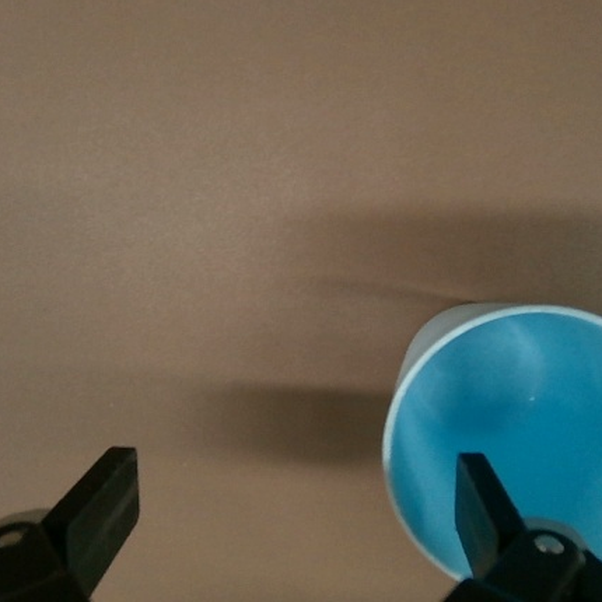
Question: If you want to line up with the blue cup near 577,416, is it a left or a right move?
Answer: Looks like right.

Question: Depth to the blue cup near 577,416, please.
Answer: Estimated at 0.191 m.

